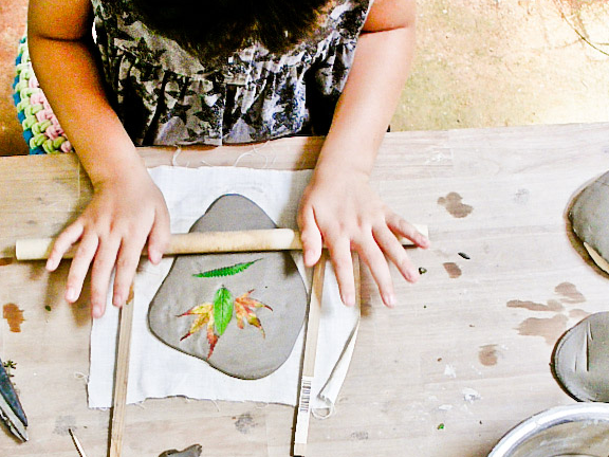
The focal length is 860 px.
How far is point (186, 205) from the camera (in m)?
0.78
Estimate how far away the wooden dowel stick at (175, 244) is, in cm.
80.6
